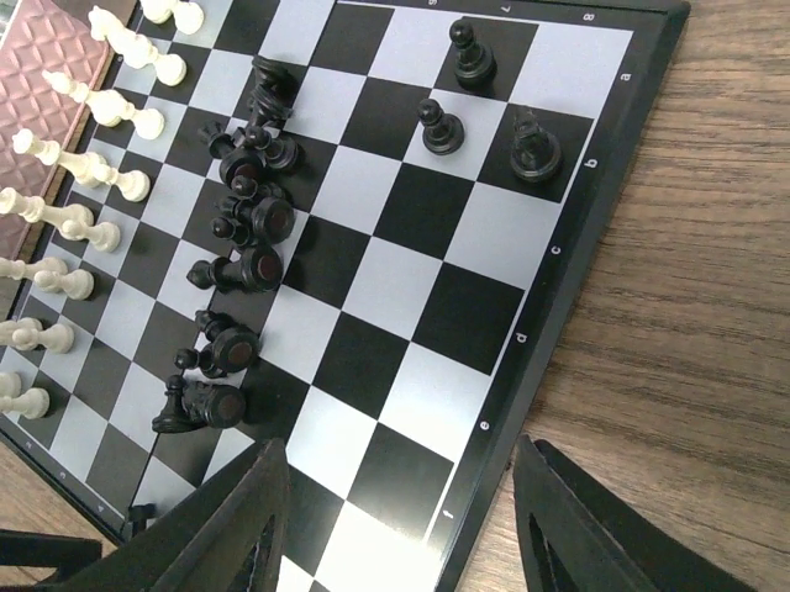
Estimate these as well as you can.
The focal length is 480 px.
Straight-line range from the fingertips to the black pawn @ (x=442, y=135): 12.4 centimetres.
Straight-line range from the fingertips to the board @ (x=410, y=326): 8.6 centimetres.
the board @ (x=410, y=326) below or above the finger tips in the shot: Above.
